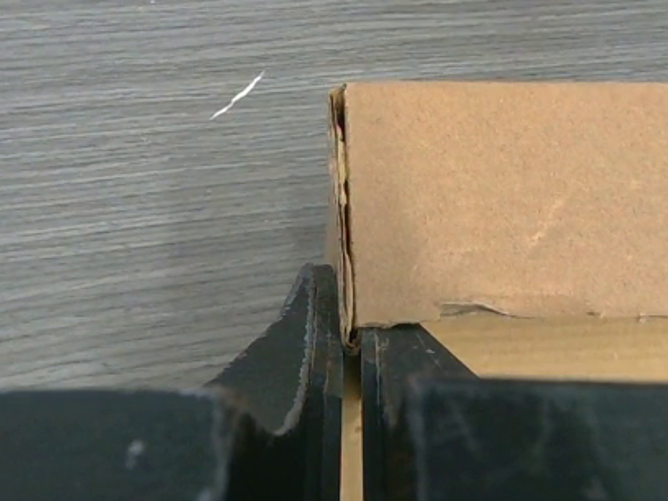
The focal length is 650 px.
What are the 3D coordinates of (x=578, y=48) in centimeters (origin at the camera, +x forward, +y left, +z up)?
(24.0, -9.4, 7.8)

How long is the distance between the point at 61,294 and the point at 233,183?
6.3 cm

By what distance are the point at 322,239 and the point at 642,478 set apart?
0.183 m

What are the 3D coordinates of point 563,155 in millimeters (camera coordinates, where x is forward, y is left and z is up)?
(117, -43, 18)

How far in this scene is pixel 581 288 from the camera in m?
0.108

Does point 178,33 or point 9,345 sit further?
point 178,33

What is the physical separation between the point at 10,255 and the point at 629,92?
18.2 centimetres

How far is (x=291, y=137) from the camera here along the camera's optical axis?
0.222 metres

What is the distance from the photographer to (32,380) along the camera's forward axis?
196mm

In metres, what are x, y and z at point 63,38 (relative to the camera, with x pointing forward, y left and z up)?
(0.226, 0.095, 0.075)

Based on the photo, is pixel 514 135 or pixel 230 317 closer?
pixel 514 135

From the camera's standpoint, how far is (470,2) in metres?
0.242

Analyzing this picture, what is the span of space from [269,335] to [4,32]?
0.603 feet

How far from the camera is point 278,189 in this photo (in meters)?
0.216

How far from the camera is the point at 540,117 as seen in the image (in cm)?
11.9

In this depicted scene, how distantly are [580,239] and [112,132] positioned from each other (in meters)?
0.164

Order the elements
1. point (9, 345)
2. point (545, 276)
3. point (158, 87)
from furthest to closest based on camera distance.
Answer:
1. point (158, 87)
2. point (9, 345)
3. point (545, 276)

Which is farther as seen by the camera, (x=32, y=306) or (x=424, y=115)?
(x=32, y=306)

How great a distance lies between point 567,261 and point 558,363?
10.0 cm

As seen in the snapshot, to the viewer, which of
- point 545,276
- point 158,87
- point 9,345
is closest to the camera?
point 545,276

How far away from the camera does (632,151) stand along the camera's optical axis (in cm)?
11.7

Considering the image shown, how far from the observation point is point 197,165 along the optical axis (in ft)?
0.712

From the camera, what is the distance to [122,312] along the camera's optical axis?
203 millimetres
